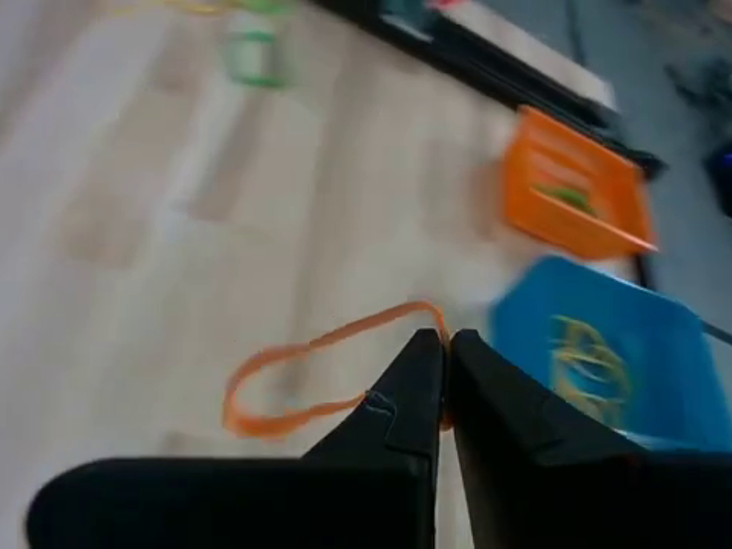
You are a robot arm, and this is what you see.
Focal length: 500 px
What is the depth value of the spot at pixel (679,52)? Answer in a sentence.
The z-distance from the camera to the spot at pixel (679,52) is 373.9 cm.

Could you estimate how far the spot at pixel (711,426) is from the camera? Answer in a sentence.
From the viewpoint of this photo, the spot at pixel (711,426) is 36.7 cm away.

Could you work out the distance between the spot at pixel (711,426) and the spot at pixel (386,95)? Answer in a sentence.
Between the spot at pixel (711,426) and the spot at pixel (386,95), the distance is 39.2 cm.

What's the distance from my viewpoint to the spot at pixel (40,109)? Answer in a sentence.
Seen from the camera, the spot at pixel (40,109) lies at a depth of 30.7 cm.

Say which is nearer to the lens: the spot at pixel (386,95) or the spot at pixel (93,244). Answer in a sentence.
Comparing the spot at pixel (386,95) and the spot at pixel (93,244), the smaller distance from the camera belongs to the spot at pixel (93,244).

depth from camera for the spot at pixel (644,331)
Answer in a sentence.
In this image, the depth of the spot at pixel (644,331) is roughly 43.7 cm.

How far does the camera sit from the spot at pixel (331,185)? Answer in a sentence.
The spot at pixel (331,185) has a depth from the camera of 38.1 cm.

